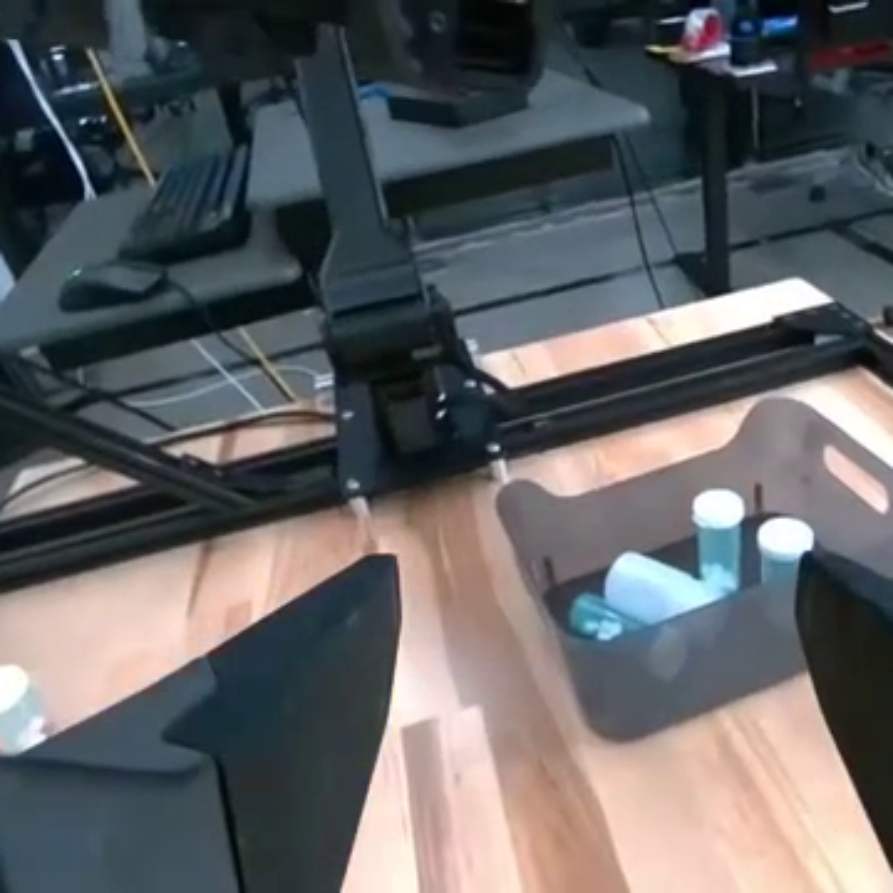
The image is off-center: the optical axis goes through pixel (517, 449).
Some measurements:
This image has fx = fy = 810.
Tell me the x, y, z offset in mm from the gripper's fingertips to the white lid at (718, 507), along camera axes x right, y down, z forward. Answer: (88, 15, 322)
